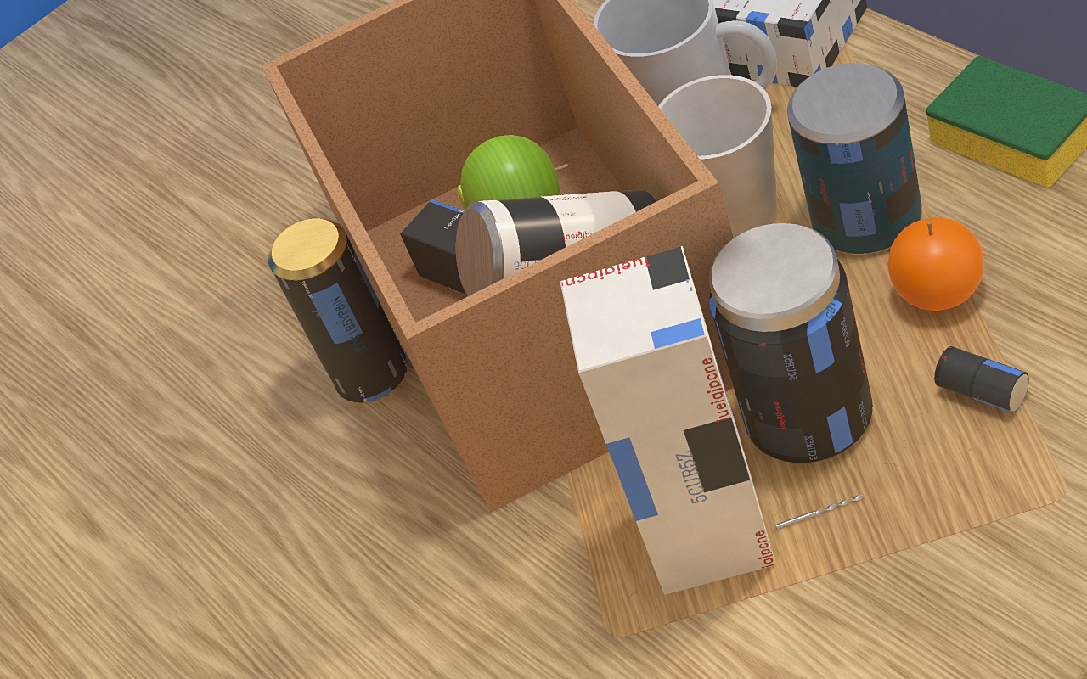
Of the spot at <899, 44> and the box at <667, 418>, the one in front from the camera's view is the box at <667, 418>.
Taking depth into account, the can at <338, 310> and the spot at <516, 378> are 15 centimetres apart.
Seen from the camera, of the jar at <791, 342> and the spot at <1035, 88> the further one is the spot at <1035, 88>.
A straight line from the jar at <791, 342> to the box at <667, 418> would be 10 centimetres long.
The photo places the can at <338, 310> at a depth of 119 centimetres.
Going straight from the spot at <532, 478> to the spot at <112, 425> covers 33 centimetres.
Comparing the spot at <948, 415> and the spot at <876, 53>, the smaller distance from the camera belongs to the spot at <948, 415>.
